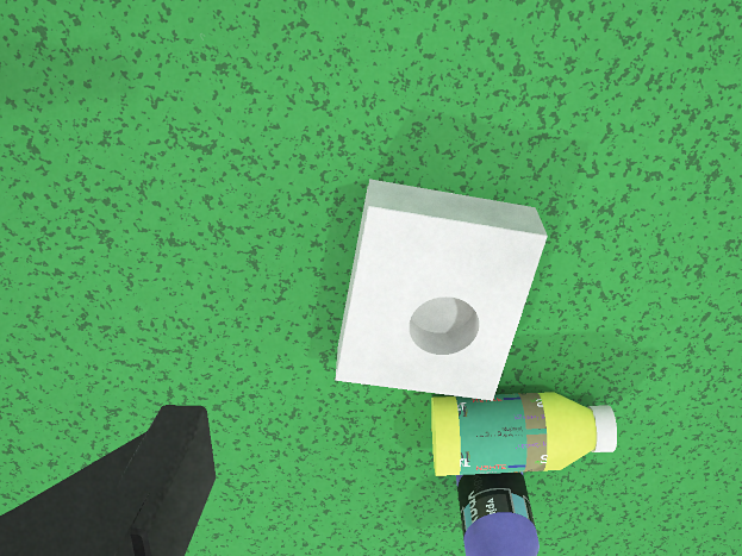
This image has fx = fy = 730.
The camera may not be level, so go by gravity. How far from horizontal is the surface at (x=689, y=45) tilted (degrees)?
0
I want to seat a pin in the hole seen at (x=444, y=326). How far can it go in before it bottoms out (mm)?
22
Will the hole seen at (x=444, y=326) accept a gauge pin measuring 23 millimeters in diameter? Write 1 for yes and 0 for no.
1
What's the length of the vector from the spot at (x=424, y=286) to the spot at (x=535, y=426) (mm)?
123
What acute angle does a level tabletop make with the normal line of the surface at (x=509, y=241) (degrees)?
90
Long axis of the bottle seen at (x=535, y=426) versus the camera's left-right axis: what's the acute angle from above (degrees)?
3
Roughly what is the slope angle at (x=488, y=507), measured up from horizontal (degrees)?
90
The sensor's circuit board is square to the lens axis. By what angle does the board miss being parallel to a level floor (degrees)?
31
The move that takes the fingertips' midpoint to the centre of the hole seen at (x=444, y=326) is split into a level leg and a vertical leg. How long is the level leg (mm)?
160
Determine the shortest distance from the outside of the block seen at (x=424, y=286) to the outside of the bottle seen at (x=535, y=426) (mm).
12
